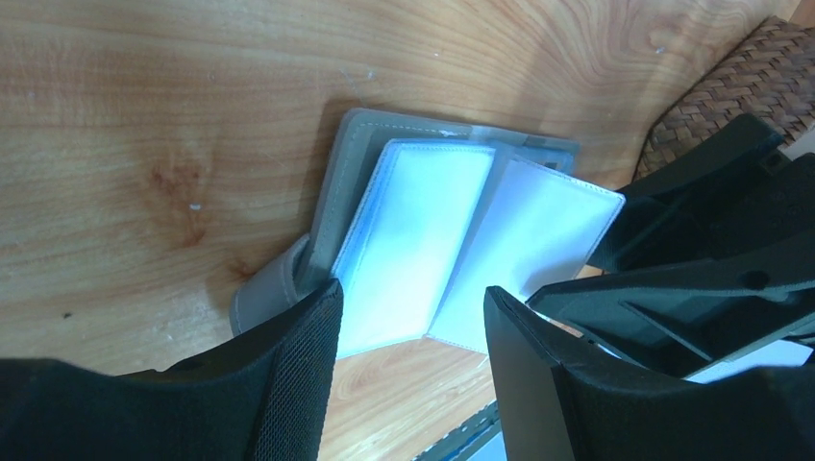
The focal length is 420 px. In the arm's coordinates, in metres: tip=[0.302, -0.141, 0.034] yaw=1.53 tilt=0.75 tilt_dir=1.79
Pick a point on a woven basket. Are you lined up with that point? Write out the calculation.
Woven basket: at (759, 84)
Going straight down, the gripper lands at: (391, 268)
Offset right in the picture ≈ 0.322 m
Offset up in the picture ≈ 0.004 m
Picture right, in the arm's axes = (cos(yaw), sin(yaw)) = (cos(1.53), sin(1.53)) = (0.041, 0.999)
Picture up, in the arm's axes = (-sin(yaw), cos(yaw)) = (-0.999, 0.041)
Move = offset right × picture right + offset up × picture up = 0.322 × (0.041, 0.999) + 0.004 × (-0.999, 0.041) = (0.009, 0.322) m
New position = tip + move = (0.302, -0.141) + (0.009, 0.322) = (0.311, 0.181) m
Length of the move = √(0.009² + 0.322²) = 0.322 m
Lined up (within 0.02 m)? 0.322 ≥ 0.02, so no
